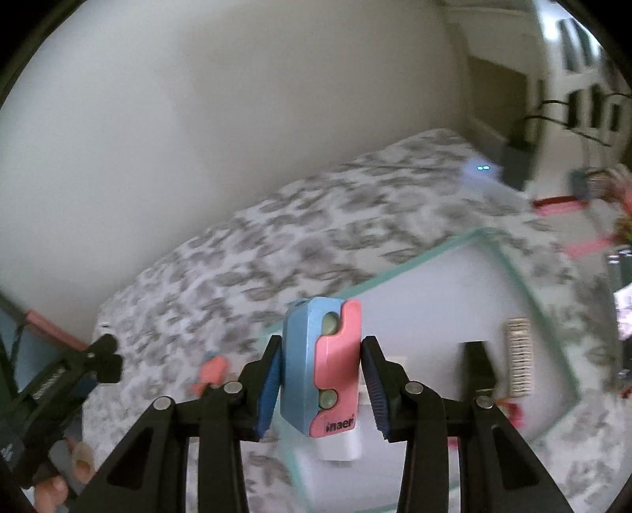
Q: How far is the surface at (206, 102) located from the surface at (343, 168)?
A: Approximately 0.302 m.
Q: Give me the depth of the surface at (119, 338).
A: That's 0.486 m.
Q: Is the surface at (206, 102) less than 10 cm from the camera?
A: No
